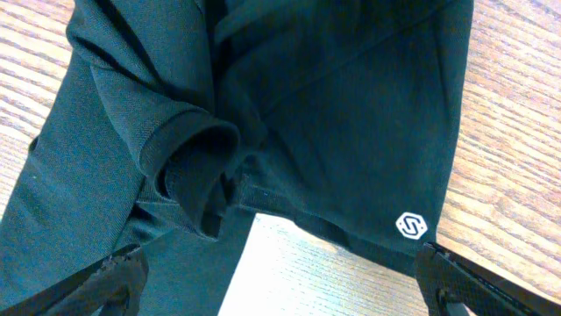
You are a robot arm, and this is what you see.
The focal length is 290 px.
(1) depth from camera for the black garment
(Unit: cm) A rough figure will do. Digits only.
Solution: 18
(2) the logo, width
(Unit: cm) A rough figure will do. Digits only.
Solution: 2
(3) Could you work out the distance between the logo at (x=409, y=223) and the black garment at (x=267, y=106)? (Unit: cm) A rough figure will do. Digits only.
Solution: 12
